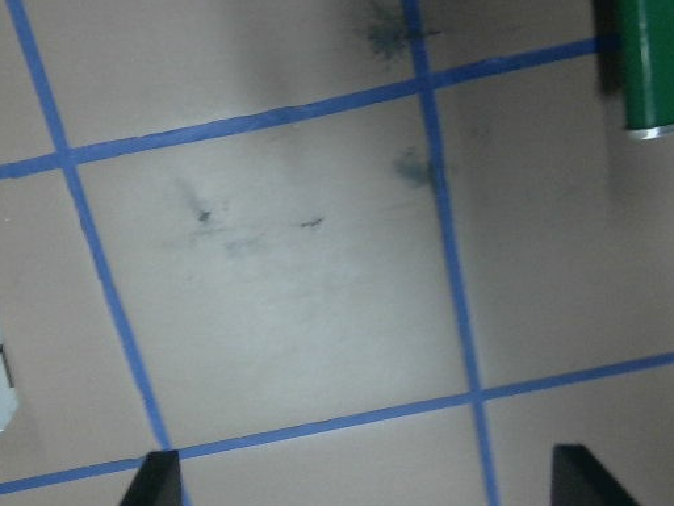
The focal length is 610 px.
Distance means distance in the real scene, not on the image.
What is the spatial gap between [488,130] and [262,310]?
0.655 feet

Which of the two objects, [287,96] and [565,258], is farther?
[565,258]

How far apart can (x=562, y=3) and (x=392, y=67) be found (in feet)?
0.373

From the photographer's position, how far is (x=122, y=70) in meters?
0.380

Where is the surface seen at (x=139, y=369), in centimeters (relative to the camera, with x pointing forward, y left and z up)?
(44.5, 14.5, -8.6)

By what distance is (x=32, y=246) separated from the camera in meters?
0.412

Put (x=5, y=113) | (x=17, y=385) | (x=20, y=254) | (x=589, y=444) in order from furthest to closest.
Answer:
(x=589, y=444)
(x=17, y=385)
(x=20, y=254)
(x=5, y=113)

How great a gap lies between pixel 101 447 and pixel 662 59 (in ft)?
1.499

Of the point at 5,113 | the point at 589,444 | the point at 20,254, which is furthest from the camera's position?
the point at 589,444

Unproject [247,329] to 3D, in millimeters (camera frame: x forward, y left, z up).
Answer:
(440, 65, -55)

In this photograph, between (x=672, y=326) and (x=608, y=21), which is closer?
(x=608, y=21)

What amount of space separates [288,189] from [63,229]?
0.156 metres

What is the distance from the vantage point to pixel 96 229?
411mm

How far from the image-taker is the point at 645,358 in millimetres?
466

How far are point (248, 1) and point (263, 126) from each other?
7.7cm

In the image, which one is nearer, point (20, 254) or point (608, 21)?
point (608, 21)

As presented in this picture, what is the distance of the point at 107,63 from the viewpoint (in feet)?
1.241

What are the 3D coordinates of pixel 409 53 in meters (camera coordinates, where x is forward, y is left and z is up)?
(0.387, -0.046, 0.128)

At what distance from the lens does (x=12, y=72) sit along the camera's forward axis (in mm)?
376

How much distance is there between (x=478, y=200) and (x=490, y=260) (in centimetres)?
4.5

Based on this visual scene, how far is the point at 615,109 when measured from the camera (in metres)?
0.406

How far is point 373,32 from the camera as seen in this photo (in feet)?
1.253

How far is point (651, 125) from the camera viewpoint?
34.0 cm
